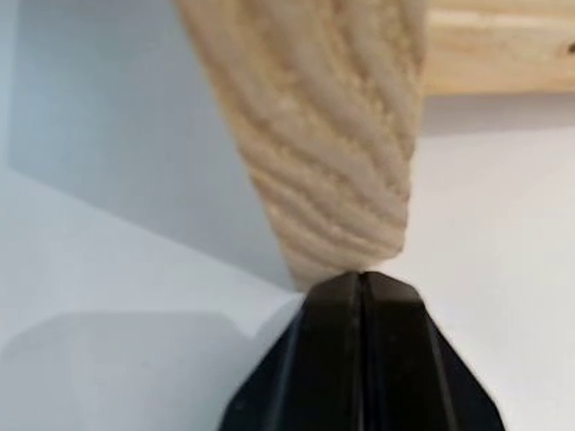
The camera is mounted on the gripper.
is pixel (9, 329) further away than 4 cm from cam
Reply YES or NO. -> YES.
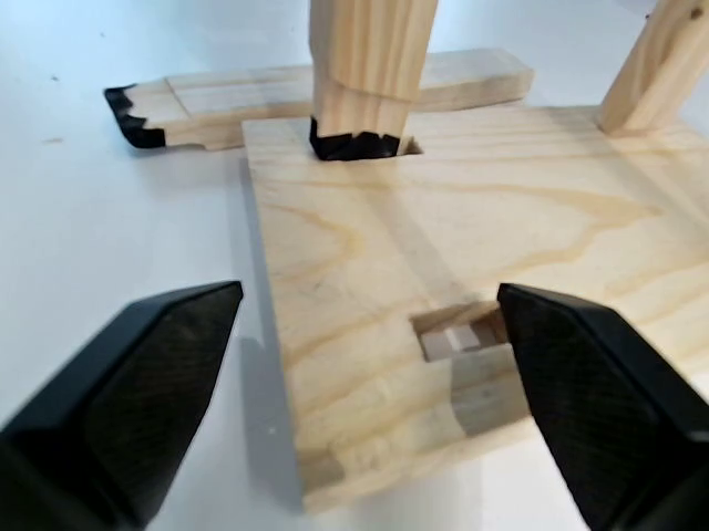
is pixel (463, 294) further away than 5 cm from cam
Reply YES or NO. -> YES.
